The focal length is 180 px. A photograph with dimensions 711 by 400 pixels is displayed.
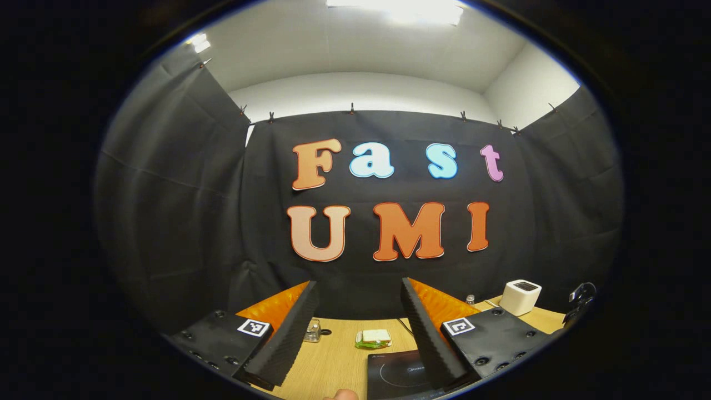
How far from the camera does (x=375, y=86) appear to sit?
6.225 ft

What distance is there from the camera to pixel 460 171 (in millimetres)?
863

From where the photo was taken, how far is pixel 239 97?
207.0cm

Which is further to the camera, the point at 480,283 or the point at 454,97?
the point at 454,97

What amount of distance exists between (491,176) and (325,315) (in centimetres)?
131.6

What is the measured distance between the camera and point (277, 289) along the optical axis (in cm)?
78.7

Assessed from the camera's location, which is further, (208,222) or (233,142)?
(233,142)

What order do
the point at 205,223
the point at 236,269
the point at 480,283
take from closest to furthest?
the point at 205,223 → the point at 236,269 → the point at 480,283

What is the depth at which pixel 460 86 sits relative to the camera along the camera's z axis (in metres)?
1.831

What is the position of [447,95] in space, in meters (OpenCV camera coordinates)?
(1.308, -1.717, 1.829)

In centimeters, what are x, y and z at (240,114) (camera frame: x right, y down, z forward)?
(-71.9, -61.9, 80.9)

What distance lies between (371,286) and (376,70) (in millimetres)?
3031

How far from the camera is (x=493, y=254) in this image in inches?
30.22

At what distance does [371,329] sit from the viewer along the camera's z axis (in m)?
0.585

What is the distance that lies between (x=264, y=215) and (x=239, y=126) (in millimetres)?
649

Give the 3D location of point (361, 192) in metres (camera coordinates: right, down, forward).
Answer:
(0.033, -0.052, 0.868)

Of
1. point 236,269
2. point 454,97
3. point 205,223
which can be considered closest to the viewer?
point 205,223

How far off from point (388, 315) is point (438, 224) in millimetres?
598

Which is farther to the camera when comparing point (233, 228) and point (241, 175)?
point (241, 175)

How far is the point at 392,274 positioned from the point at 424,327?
2.589 feet

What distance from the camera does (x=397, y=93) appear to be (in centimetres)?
186.1

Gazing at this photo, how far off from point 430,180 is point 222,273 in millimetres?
1132

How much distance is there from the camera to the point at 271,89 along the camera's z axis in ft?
6.530
